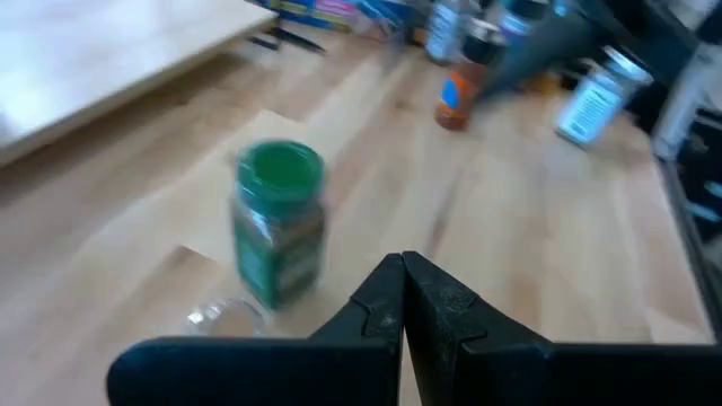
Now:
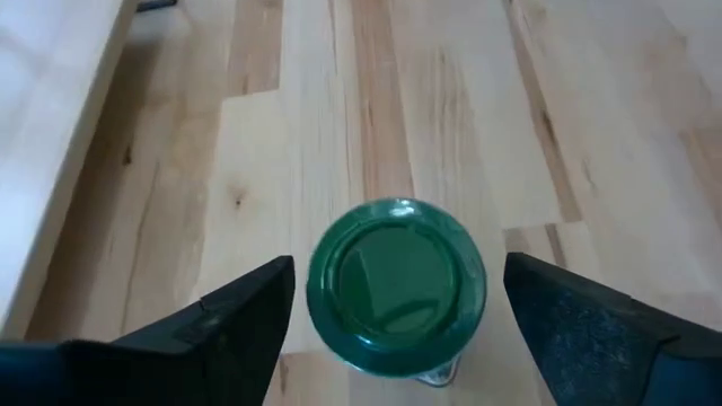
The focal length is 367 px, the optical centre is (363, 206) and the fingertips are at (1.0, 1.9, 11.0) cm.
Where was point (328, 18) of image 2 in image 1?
[357, 108]
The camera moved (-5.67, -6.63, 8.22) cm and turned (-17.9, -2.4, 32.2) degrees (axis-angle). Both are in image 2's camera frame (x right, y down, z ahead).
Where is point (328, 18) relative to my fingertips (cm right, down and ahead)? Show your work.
Same point in image 1: (357, 108)
Lens distortion: small
With the camera's turn undone = (357, 108) rotated by (17.9, 2.4, -32.2) degrees = (279, -6)
Shift in x = 279 − 328 = -49 px
Pixels from centre = 279 − 363 = -84 px
Depth = (focal length × move right − pixels from centre × move ahead) ÷ shift = (367 × (-5.67) − (-84) × 8.22) ÷ (-49) = (-2080.89 − (-690.48)) ÷ (-49) = -1390.41 ÷ (-49) = 28.4 cm
Right of the camera ≈ -2.7 cm
Down from the camera ≈ -14.7 cm
Offset = (right, down, depth) − fingertips = (-2.7, -14.7, 28.4) − (1.0, 1.9, 11.0) = (-3.7, -16.6, 17.4) cm
Between the fingers? no
